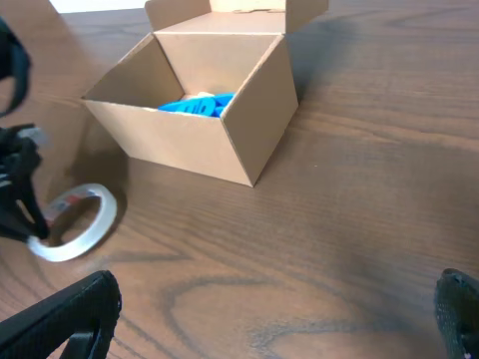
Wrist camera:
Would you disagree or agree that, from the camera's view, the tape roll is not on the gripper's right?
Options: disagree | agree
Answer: agree
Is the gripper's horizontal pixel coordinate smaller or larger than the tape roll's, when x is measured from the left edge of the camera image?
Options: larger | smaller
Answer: larger
